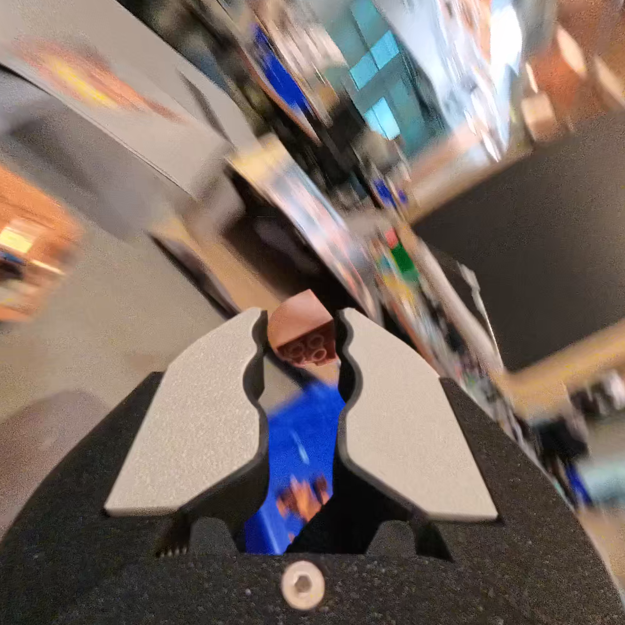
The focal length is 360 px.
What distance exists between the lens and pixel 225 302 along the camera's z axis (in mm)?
332

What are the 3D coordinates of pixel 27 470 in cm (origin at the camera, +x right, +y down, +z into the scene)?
(-12.8, 7.1, 15.3)

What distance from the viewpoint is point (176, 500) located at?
0.200ft

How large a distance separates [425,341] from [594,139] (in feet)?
4.150

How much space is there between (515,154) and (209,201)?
1.489ft

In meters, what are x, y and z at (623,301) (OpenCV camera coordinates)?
(0.405, -0.012, 0.481)

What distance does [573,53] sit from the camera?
437.2 centimetres

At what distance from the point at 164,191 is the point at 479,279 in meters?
0.425

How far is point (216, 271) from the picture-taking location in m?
0.367

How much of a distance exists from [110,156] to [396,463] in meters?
0.381

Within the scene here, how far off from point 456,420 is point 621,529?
6.615ft

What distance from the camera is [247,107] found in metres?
4.073

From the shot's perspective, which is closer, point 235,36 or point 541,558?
point 541,558

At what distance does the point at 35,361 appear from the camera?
0.600ft

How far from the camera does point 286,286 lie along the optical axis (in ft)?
1.590

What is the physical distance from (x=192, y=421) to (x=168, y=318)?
0.219 m

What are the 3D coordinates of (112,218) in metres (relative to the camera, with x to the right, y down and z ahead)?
(-0.164, -0.075, 0.294)

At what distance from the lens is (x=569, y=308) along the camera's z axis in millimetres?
492

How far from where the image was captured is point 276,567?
49 mm

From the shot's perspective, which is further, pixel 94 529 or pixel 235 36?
pixel 235 36
